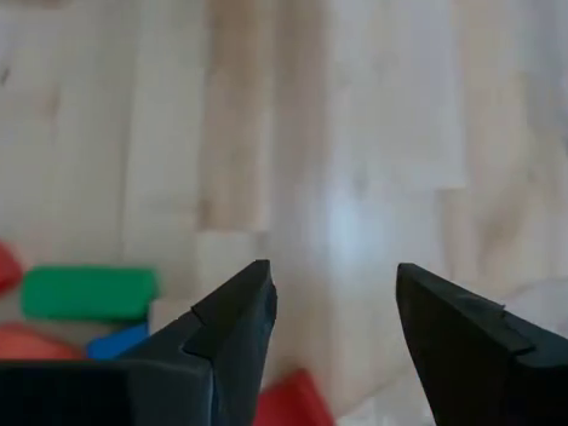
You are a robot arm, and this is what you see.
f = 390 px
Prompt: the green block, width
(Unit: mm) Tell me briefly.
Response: It's about 29 millimetres across.

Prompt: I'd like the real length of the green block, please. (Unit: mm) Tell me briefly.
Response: About 66 millimetres.

